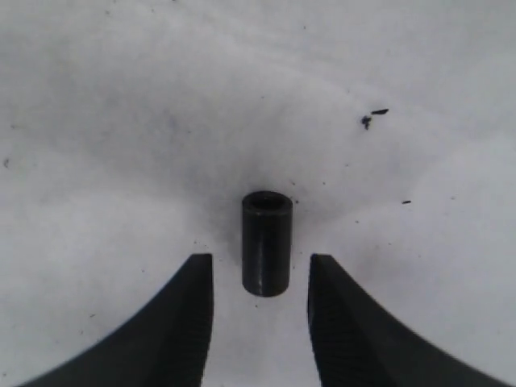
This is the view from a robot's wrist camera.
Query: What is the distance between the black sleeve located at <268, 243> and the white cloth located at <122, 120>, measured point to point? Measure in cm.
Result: ~6.1 centimeters.
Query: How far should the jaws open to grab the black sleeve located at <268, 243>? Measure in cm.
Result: ~1.7 centimeters.
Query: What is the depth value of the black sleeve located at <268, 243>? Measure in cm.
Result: ~13.3 centimeters.
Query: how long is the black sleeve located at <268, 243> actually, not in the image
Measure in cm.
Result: ~3.7 centimeters.
